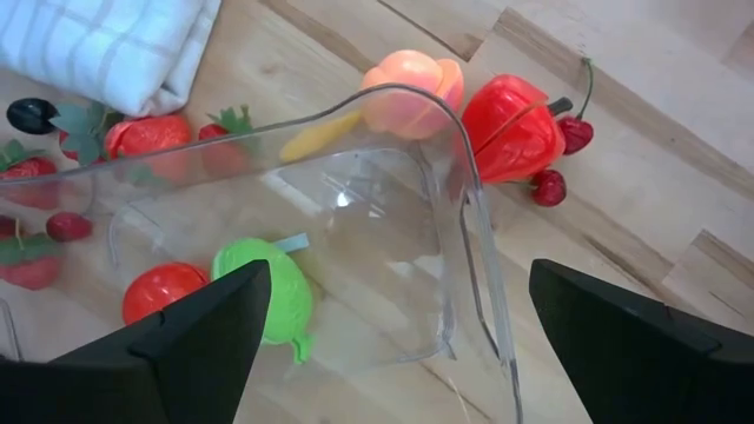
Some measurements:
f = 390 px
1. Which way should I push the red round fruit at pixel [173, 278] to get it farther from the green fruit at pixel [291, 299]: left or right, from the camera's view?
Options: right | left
left
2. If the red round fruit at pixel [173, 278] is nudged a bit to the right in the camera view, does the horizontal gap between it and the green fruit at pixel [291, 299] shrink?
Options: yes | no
yes
